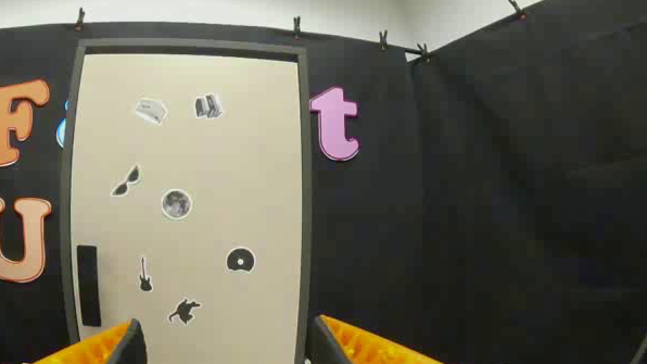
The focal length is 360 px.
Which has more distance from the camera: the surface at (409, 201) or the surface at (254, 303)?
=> The surface at (409, 201) is deeper.
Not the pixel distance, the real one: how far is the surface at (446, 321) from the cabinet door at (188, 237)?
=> 1.14 meters or so.
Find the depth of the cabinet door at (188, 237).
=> Depth: 0.46 meters.
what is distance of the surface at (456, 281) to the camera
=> 1.23 meters from the camera.
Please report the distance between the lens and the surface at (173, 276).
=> Estimated at 0.45 meters.
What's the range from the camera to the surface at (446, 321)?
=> 1.22 meters.
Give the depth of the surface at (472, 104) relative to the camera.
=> The depth is 1.21 meters.
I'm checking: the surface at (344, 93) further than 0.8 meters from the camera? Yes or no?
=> yes
